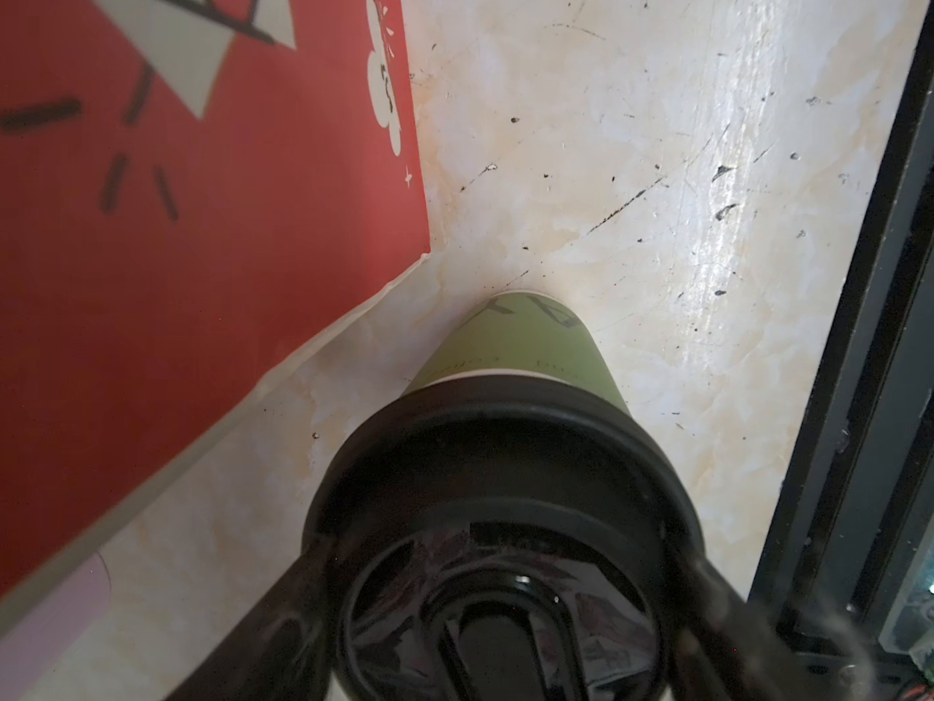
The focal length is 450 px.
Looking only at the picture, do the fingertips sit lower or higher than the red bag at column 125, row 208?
Lower
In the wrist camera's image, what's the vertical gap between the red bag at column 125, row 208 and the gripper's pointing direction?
Up 76 mm
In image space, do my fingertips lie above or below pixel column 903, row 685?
Above
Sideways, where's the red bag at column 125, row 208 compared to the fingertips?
Left 38 mm
